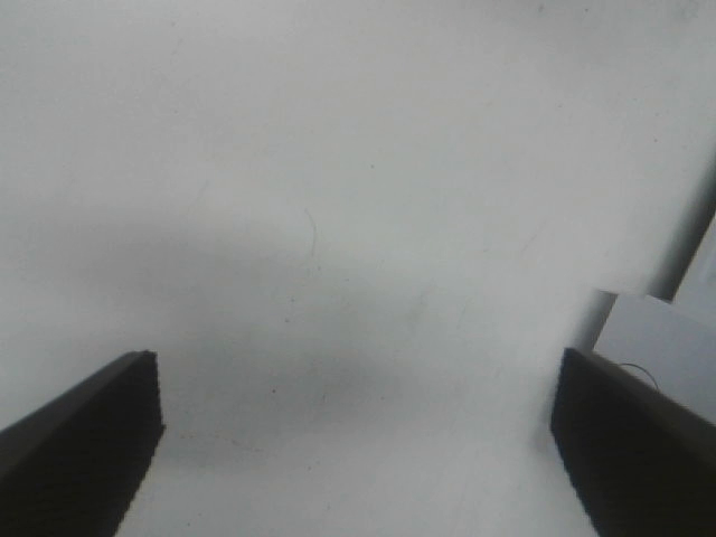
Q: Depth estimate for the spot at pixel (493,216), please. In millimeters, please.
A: 258 millimeters
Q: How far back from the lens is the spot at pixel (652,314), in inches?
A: 10.3 inches
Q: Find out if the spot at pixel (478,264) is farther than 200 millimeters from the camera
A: Yes
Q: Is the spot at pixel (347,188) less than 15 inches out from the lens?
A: Yes
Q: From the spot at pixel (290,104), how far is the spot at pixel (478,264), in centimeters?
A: 11.4 centimeters
